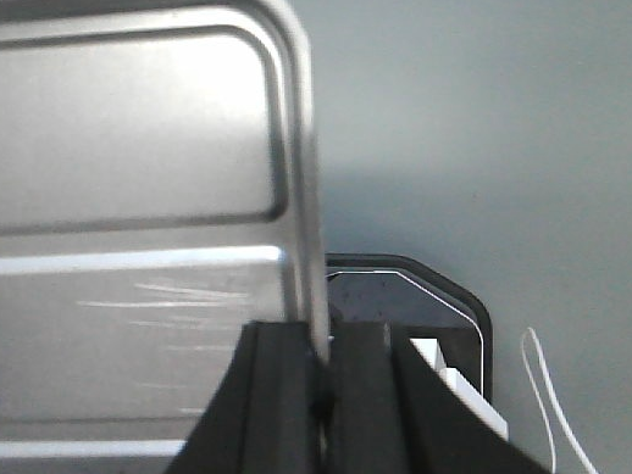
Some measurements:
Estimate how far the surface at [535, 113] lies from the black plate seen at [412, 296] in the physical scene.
36.1cm.

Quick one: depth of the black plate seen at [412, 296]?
82.6cm.

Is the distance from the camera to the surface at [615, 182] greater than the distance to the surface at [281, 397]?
Yes.

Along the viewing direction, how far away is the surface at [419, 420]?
8.2cm.

